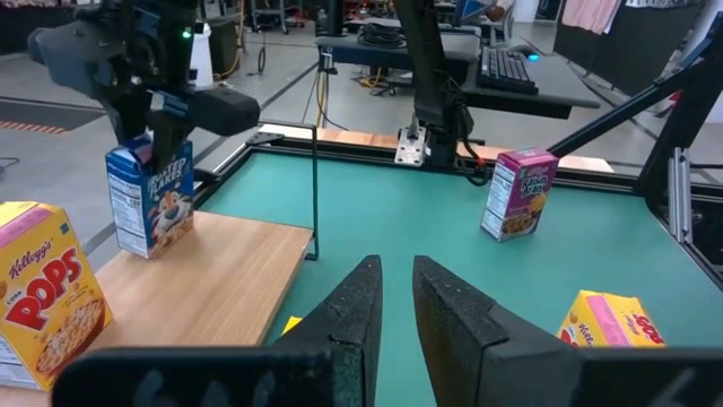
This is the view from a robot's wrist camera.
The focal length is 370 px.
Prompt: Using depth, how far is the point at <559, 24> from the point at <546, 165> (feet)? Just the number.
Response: 19.4

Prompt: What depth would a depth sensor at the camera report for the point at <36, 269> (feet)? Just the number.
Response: 0.8

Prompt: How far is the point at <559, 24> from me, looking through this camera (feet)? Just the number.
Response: 17.0

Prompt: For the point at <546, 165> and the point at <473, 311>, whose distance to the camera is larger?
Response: point at <546, 165>

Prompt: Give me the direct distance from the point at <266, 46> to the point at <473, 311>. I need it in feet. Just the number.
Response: 18.5

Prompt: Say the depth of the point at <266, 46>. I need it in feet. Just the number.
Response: 16.6

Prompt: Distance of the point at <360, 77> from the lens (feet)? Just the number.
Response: 13.7

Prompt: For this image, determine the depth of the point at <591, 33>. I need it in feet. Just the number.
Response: 15.3

